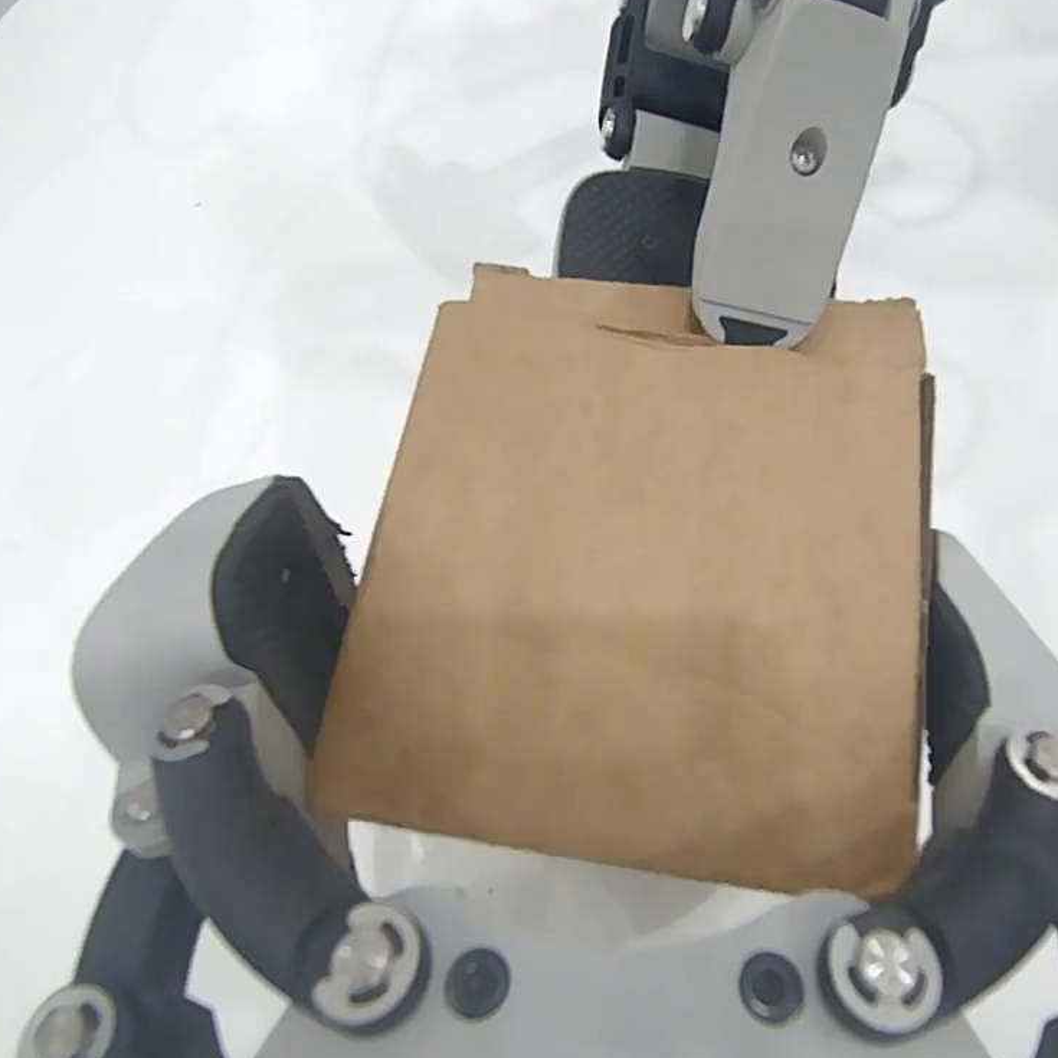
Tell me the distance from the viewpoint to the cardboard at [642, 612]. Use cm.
10.1 centimetres.
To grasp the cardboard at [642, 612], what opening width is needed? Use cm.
8.3 centimetres.
